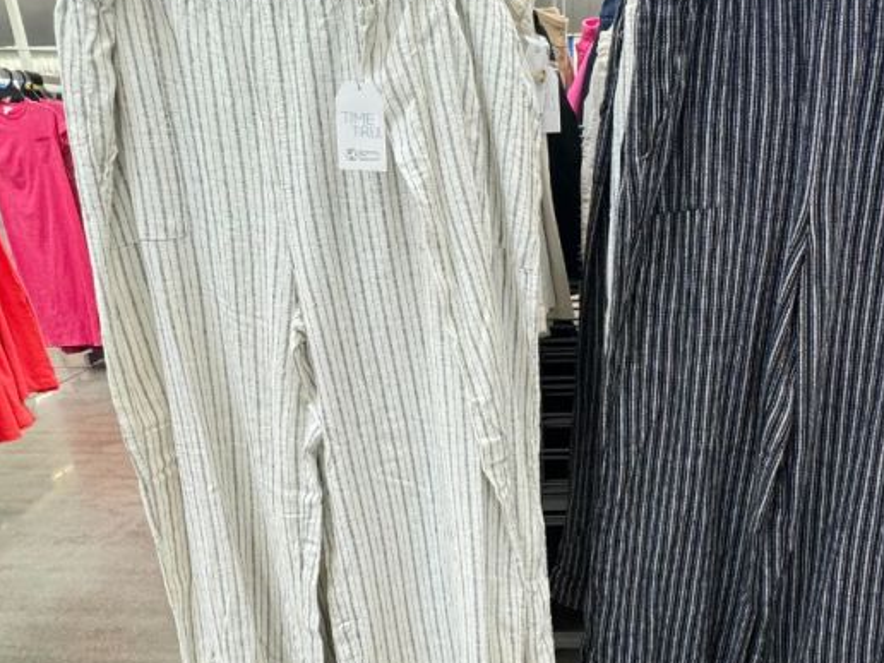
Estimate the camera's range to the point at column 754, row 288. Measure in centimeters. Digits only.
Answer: 84
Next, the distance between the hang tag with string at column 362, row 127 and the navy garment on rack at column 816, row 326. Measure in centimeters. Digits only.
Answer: 49
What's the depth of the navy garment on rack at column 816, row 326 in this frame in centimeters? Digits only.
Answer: 83
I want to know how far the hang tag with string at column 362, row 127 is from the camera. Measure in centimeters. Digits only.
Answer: 75
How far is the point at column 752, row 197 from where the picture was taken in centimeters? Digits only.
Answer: 83
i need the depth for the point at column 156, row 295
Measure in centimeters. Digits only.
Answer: 80
